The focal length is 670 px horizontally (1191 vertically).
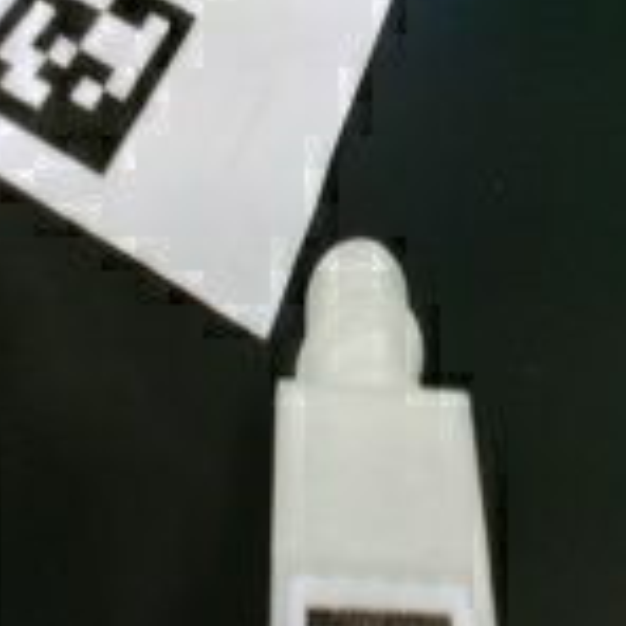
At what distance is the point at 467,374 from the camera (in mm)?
153

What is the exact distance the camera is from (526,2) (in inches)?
8.81

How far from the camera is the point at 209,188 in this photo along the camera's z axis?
6.91 inches

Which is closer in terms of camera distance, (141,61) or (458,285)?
(458,285)

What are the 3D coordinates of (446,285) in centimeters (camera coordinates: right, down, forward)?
(3.3, -0.4, 16.5)

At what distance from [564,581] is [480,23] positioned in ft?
0.390

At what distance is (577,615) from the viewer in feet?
0.421

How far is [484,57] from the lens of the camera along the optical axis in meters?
0.209

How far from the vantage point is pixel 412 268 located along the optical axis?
16.6 centimetres

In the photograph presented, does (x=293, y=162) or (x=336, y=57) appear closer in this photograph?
(x=293, y=162)

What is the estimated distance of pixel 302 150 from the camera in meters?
0.184

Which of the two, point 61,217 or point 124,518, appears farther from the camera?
point 61,217

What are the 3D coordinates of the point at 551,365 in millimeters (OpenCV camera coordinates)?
(57, 7, 156)

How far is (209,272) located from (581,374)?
0.295ft

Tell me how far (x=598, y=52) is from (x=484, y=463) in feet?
0.364

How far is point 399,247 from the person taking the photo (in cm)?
17.0

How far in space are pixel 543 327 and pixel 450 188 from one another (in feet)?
0.113
